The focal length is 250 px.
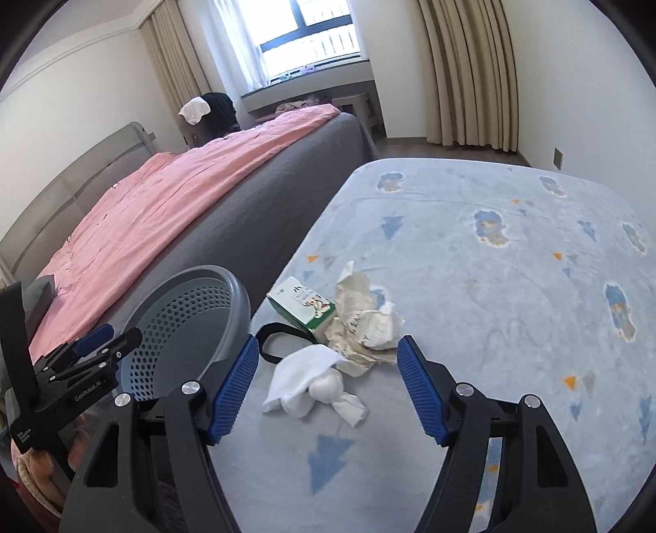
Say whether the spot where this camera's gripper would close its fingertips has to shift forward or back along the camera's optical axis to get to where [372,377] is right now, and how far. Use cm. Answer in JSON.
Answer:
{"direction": "forward", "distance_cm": 7.7}

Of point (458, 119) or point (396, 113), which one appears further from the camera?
point (396, 113)

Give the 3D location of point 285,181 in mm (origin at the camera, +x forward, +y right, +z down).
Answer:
(648, -119, -253)

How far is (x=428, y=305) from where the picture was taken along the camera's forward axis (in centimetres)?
24.3

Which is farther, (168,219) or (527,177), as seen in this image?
(168,219)

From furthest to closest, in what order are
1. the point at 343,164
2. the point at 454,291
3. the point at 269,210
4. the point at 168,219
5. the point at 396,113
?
the point at 396,113, the point at 343,164, the point at 269,210, the point at 168,219, the point at 454,291

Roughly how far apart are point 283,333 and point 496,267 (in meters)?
0.257

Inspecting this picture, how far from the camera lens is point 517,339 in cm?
18.4

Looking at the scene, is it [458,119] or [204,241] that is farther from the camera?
[458,119]

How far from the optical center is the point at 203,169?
61.0 centimetres

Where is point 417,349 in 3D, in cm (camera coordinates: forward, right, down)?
(10.0, 3.8, 3.2)

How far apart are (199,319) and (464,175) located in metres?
0.581

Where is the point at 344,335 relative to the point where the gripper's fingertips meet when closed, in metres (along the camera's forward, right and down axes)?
(0.081, 0.012, 0.016)

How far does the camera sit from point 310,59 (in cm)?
200.5

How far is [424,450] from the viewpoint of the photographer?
0.148 m

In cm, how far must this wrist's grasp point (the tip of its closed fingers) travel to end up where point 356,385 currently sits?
10.0

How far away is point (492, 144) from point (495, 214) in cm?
163.4

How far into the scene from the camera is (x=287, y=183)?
0.653 metres

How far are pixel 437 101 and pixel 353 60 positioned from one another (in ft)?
2.871

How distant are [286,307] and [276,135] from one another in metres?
0.691

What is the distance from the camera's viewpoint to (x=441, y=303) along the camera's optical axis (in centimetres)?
23.9

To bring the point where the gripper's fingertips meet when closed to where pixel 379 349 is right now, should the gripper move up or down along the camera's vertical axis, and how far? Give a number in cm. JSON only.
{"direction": "down", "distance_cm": 2.3}

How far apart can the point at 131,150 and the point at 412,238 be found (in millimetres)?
2570

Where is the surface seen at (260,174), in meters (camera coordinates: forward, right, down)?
(0.618, -0.181, -0.268)

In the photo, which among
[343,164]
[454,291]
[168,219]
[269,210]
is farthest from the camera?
[343,164]

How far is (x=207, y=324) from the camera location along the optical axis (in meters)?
0.440

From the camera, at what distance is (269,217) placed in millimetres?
606
